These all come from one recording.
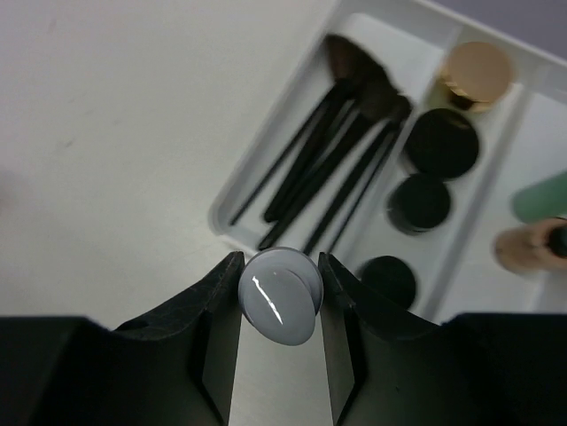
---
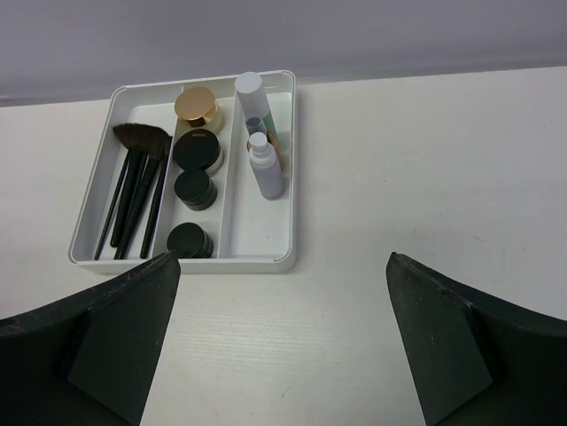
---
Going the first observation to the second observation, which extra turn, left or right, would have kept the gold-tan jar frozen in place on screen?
left
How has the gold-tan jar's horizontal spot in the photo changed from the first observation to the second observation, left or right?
left
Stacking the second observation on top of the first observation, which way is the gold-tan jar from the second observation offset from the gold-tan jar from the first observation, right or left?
left
